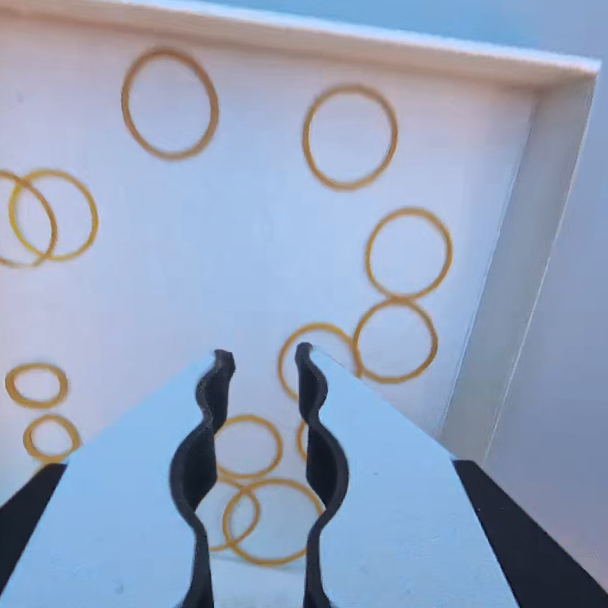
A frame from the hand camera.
### Could you estimate how far point column 345, row 485 is from the camera, in cm? Answer in JSON.
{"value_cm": 8.7}

### Is it more than 7.4 cm from the camera to point column 287, row 105? Answer in JSON.
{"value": true}

### Quick one: depth of point column 118, row 378, in cm? Answer in JSON.
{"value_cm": 19.4}

### If you measured from the camera, would point column 86, row 581 or point column 28, row 27 be closer? Answer in JSON.
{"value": "point column 86, row 581"}

